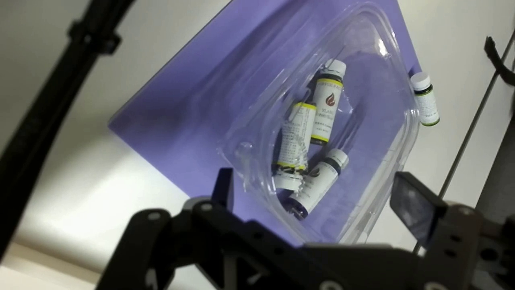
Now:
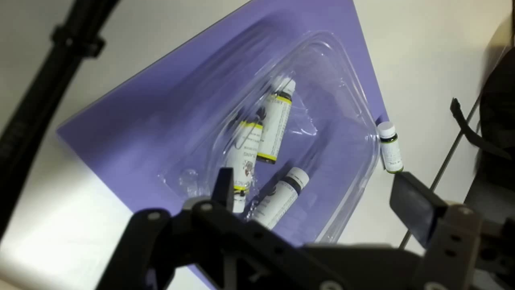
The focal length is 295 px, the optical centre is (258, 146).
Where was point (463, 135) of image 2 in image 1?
[498, 76]
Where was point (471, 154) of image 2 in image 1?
[507, 95]
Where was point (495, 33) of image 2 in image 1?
out of view
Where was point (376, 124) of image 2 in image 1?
[410, 79]
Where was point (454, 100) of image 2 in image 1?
[489, 38]
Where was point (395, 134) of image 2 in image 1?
[430, 85]
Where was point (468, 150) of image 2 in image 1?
[504, 91]
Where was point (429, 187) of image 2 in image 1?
[464, 134]
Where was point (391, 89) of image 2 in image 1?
[422, 37]
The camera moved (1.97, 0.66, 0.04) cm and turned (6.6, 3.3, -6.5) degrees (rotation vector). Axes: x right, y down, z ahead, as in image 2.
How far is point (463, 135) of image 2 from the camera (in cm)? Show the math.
Match in image 1: (498, 76)
Lens distortion: small
Corrected for the turn = (498, 76) rotated by (-6.6, -3.3, 6.5) degrees = (472, 138)
Shift in x = 472 - 463 = 9 px, too small to triangulate
Depth by eye ~ 65.0 cm
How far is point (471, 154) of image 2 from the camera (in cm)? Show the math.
Match in image 1: (507, 95)
Lens distortion: small
Corrected for the turn = (507, 95) rotated by (-6.6, -3.3, 6.5) degrees = (480, 157)
Shift in x = 480 - 471 = 9 px, too small to triangulate
Depth by eye ~ 69.4 cm
